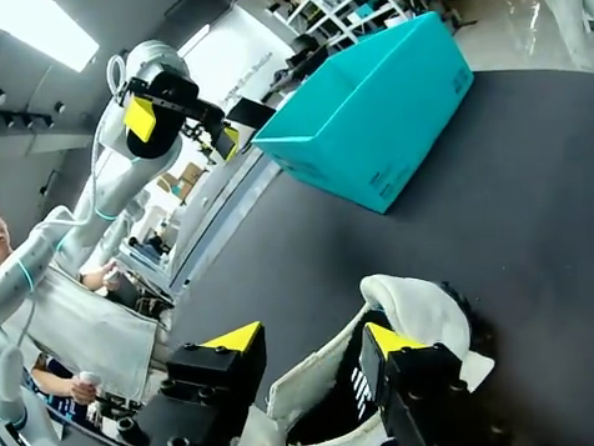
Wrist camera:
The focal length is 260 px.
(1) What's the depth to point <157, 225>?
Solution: Looks like 4174 millimetres.
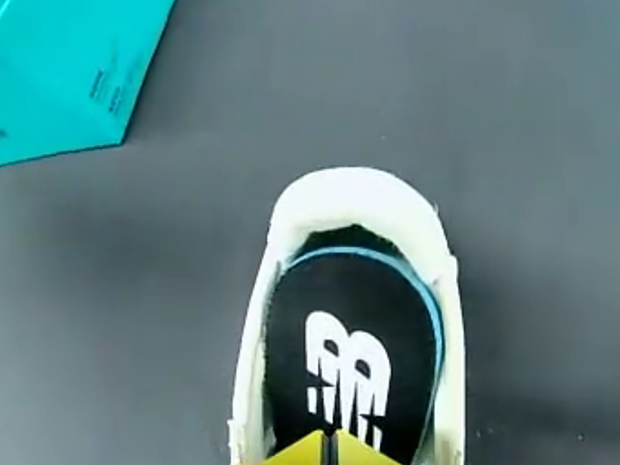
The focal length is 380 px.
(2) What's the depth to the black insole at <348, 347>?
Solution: Looks like 110 millimetres.
